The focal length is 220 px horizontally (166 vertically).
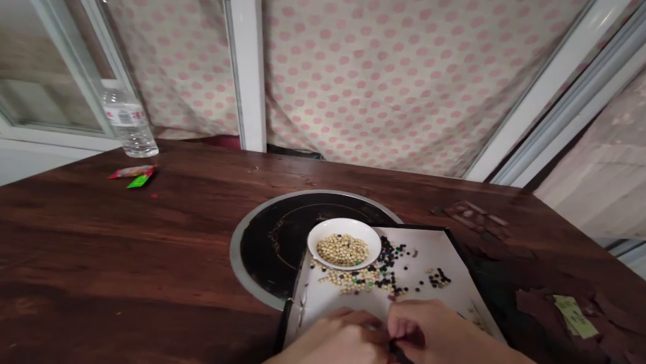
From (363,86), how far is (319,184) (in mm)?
368

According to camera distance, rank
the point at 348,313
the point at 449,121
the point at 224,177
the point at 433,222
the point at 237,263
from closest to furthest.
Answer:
1. the point at 348,313
2. the point at 237,263
3. the point at 433,222
4. the point at 224,177
5. the point at 449,121

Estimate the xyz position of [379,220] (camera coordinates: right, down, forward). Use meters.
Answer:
(0.117, 0.103, 0.455)

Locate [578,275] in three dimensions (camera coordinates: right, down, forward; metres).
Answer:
(0.437, 0.212, 0.347)

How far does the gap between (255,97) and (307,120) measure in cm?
15.7

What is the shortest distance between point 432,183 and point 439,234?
10.47 inches

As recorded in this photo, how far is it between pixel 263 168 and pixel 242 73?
1.017ft

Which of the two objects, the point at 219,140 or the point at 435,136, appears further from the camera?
the point at 219,140

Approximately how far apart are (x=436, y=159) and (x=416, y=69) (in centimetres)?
39.5

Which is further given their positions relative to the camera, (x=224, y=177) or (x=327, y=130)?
(x=327, y=130)

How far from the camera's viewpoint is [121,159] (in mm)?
588

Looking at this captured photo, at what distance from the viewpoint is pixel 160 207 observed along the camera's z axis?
1.460 ft

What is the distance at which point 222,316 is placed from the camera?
0.940ft

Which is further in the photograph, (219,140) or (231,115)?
(219,140)

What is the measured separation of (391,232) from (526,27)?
679 millimetres

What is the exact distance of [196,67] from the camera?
2.004 ft

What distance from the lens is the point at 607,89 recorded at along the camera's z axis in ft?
1.364

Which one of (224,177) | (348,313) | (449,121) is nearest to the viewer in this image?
(348,313)

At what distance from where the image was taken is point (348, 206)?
49.1cm

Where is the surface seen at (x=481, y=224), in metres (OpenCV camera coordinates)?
(0.352, 0.125, 0.466)

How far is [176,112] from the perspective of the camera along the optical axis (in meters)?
0.741

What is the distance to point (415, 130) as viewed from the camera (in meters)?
0.663

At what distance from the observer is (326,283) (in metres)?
0.325
